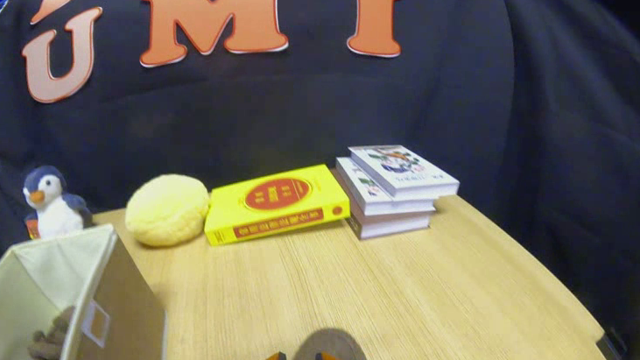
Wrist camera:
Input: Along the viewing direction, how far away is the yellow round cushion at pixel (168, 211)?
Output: About 43.7 centimetres.
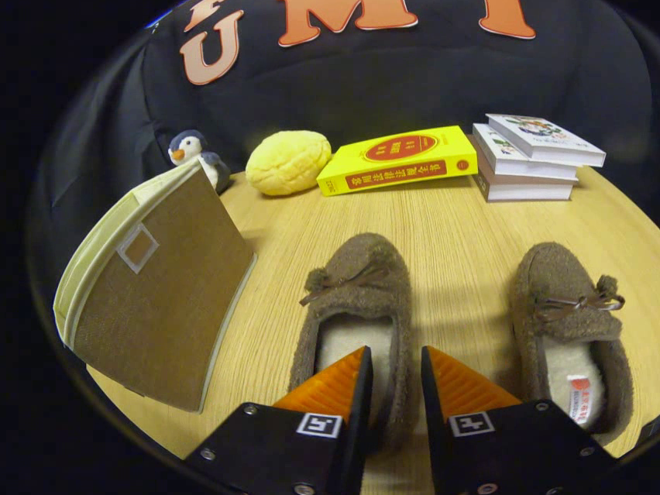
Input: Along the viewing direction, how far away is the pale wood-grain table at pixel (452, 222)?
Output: About 31.1 centimetres.
